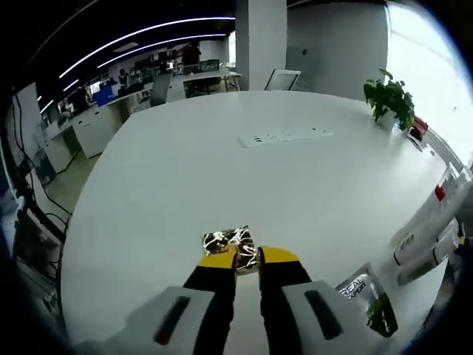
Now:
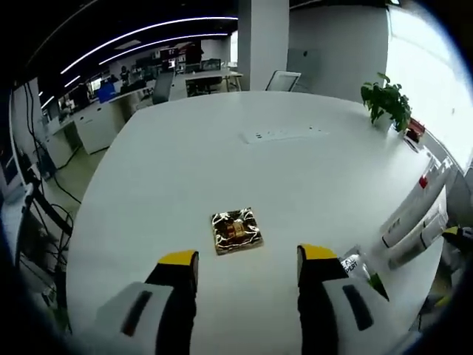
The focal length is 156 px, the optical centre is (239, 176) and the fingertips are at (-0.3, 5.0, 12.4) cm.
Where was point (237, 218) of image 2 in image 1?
[231, 238]
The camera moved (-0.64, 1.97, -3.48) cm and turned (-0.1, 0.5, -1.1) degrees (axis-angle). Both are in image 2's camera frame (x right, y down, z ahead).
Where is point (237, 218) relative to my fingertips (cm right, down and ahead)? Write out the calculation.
Same point in image 1: (231, 238)
Lens distortion: too large to triangulate
Estimated depth: about 22.5 cm
Right of the camera = (x - centre x) * depth / focal length = (237 - 239) * 22.5 / 156 = -0.3 cm
Down from the camera = (y - centre y) * depth / focal length = (218 - 176) * 22.5 / 156 = 6.1 cm
From the fingertips = (right, down, depth) - fingertips = (-0.3, 6.1, 22.5) - (-0.3, 5.0, 12.4) = (0.0, 1.1, 10.1) cm
Between the fingers? no
